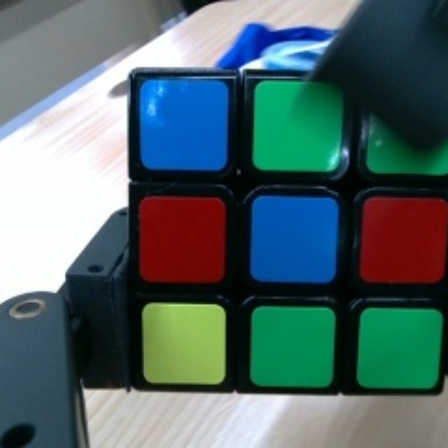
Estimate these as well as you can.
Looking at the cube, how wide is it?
1.7 centimeters
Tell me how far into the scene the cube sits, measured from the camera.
7.9 centimeters
